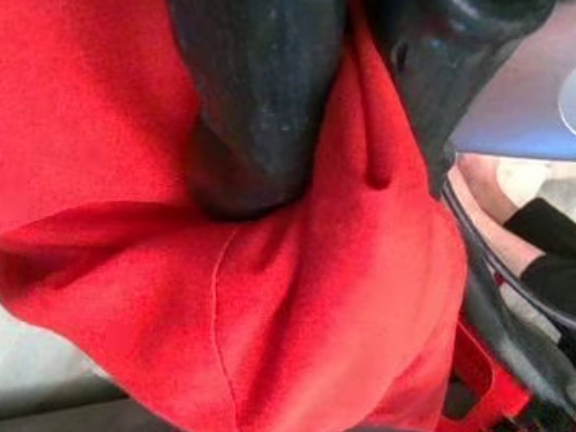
Depth-wise, of the spot at <571, 380> and the spot at <226, 228>, the nearer is the spot at <226, 228>.
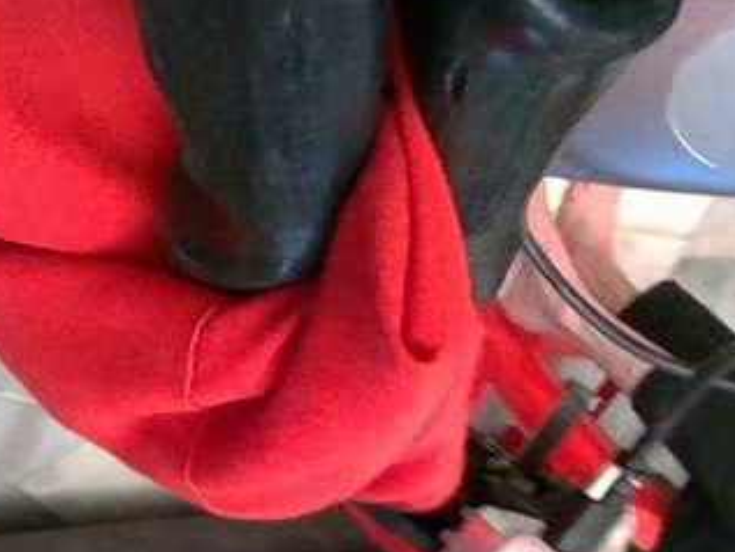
Depth-wise, of the spot at <70, 233> and the spot at <8, 414>, the nearer is the spot at <70, 233>.
